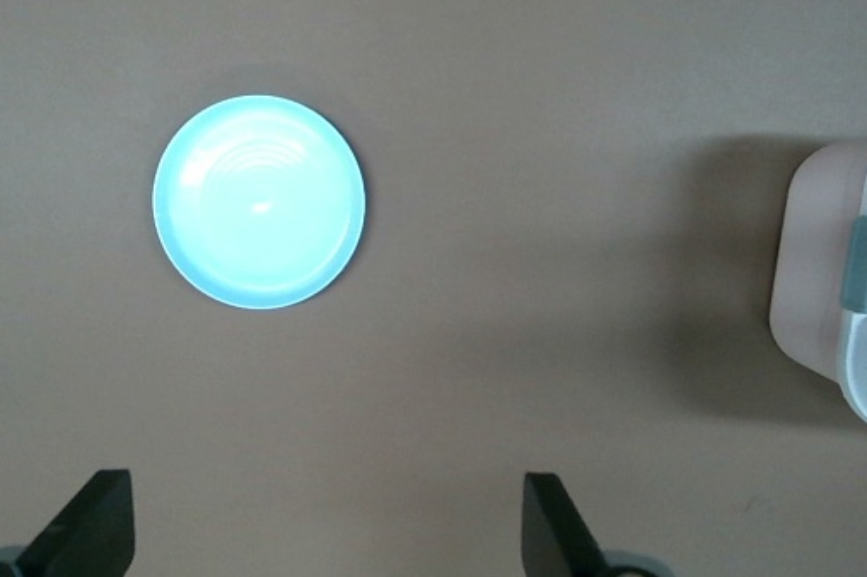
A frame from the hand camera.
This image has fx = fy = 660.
> For the light blue plate at pixel (258, 183), is its width over 30 cm?
no
> What's the camera depth reading for the light blue plate at pixel (258, 183)?
58.5 cm
